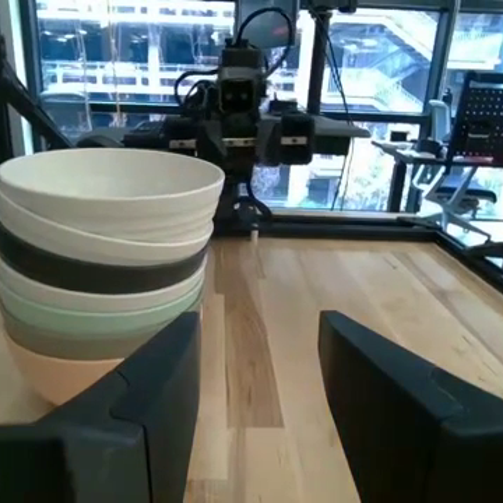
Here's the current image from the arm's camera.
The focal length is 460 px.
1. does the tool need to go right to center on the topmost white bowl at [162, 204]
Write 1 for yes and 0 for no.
0
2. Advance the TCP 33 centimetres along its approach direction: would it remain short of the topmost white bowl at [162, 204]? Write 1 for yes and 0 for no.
0
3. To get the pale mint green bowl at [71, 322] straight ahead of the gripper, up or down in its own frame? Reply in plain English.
In the gripper frame, the vertical direction toward the pale mint green bowl at [71, 322] is down.
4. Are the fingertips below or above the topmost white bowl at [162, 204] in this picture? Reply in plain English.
The fingertips appear below the topmost white bowl at [162, 204] in the picture.
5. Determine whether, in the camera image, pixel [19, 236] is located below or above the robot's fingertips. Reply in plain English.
Pixel [19, 236] appears above the robot's fingertips in the camera image.
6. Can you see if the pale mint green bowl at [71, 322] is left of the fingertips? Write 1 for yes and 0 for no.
1
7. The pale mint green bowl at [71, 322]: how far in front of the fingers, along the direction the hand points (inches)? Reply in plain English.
Depth-wise, along the approach, the pale mint green bowl at [71, 322] lies in front of the fingers by 5.9 inches.
